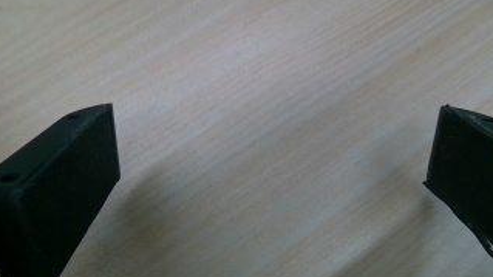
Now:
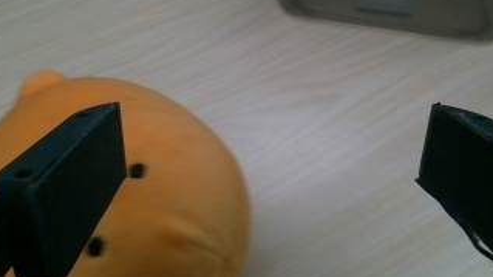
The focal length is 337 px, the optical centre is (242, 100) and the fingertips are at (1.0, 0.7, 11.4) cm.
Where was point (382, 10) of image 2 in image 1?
out of view
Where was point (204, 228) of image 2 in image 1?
out of view
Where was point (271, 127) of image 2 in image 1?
[41, 5]
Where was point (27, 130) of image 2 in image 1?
out of view
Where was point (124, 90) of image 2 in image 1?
out of view
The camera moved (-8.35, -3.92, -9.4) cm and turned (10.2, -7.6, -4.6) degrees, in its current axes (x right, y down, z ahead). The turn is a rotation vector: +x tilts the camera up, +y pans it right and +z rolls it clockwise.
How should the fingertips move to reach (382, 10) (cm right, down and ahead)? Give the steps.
Match in image 1: out of view, so can't triangulate
Depth ≈ 29.9 cm
Right of the camera = (x - centre x) · depth / focal length = (382 - 242) · 29.9 / 337 = 12.4 cm
Down from the camera = (y - centre y) · depth / focal length = (10 - 100) · 29.9 / 337 = -8.0 cm
Offset = (right, down, depth) - fingertips = (12.4, -8.0, 29.9) - (1.0, 0.7, 11.4) = (11.4, -8.7, 18.5) cm
Would closing now pinch that exact spot? no
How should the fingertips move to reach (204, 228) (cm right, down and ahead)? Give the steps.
Match in image 1: out of view, so can't triangulate
Depth ≈ 12.0 cm
Right of the camera = (x - centre x) · depth / focal length = (204 - 242) · 12.0 / 337 = -1.4 cm
Down from the camera = (y - centre y) · depth / focal length = (228 - 100) · 12.0 / 337 = 4.6 cm
Offset = (right, down, depth) - fingertips = (-1.4, 4.6, 12.0) - (1.0, 0.7, 11.4) = (-2.4, 3.9, 0.6) cm
Would closing now pinch that exact spot? no
